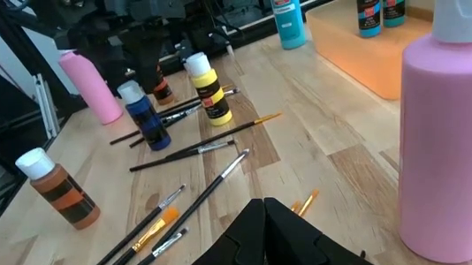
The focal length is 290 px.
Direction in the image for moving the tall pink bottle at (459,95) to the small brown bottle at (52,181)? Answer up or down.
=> down
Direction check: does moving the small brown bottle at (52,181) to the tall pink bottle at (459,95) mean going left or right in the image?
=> right
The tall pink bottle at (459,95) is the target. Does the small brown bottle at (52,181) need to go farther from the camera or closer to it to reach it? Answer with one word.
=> closer
